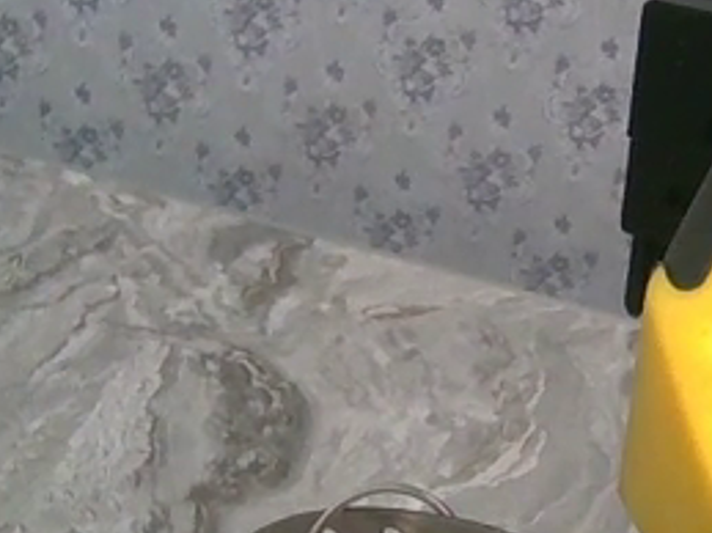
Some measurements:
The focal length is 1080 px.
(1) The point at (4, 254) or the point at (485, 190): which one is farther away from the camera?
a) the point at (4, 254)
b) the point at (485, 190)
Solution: b
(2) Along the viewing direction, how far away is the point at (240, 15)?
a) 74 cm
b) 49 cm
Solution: a
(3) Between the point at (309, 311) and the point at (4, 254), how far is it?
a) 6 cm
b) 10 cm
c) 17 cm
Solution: c
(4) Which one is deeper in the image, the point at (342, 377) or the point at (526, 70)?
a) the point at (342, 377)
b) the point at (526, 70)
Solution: b
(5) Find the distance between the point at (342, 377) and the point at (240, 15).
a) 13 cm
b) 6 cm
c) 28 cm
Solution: c
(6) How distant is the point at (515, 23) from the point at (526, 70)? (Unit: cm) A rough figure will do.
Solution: 3 cm.
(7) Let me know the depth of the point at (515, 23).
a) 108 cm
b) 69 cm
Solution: b
